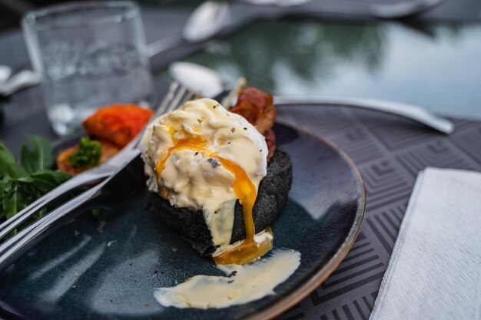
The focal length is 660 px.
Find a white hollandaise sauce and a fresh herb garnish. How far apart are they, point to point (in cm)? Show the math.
White hollandaise sauce: pixel (232, 282), depth ≈ 33.7 cm
Fresh herb garnish: pixel (87, 153), depth ≈ 43.0 cm
Offset across the image ≈ 11.6 cm
Depth offset = 43.0 − 33.7 = 9.3 cm
Straight-line distance = √(offset across the image² + depth offset²) = √(11.6² + 9.3²) = 14.9 cm
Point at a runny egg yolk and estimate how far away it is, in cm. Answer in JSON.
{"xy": [241, 194], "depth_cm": 35.6}
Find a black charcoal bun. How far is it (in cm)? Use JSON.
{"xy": [260, 211], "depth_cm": 37.1}
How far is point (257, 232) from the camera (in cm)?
37.2
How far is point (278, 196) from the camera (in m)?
0.381
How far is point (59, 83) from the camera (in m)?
0.531
